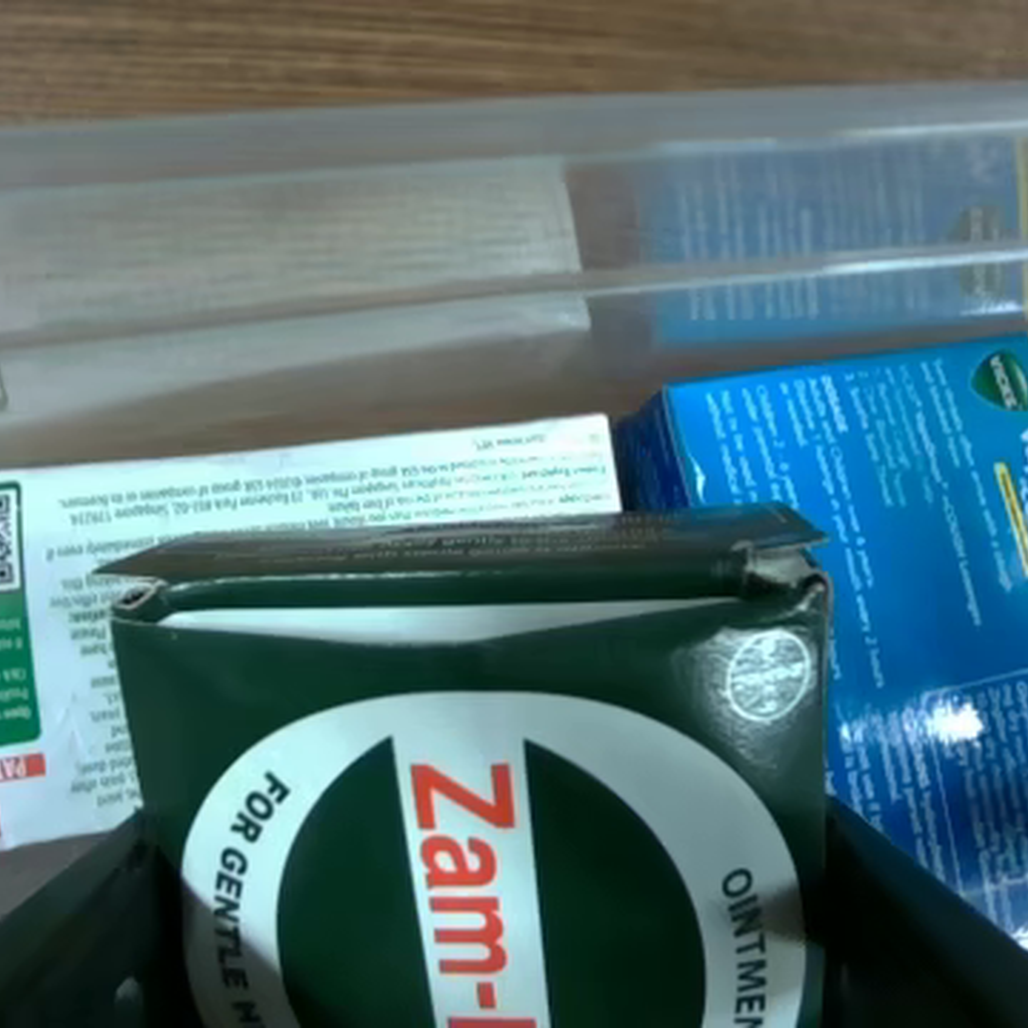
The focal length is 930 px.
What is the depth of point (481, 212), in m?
0.18
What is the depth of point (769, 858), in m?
0.07
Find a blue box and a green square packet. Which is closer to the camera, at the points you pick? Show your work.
Blue box: at (1006, 746), depth: about 14.4 cm
Green square packet: at (481, 718), depth: about 6.9 cm
Compare the depths: 6.9 < 14.4
Answer: green square packet
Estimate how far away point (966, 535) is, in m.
0.15
